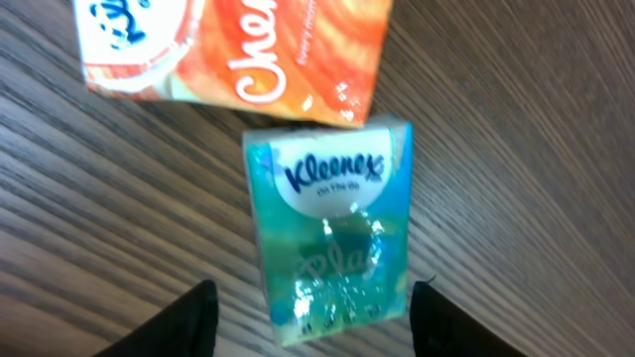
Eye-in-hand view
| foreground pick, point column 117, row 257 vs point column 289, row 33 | point column 289, row 33 |
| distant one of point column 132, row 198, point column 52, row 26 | point column 132, row 198 |
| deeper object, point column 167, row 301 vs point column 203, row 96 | point column 167, row 301 |
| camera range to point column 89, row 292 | 11.8 centimeters |
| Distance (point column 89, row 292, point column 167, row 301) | 2.7 centimeters |
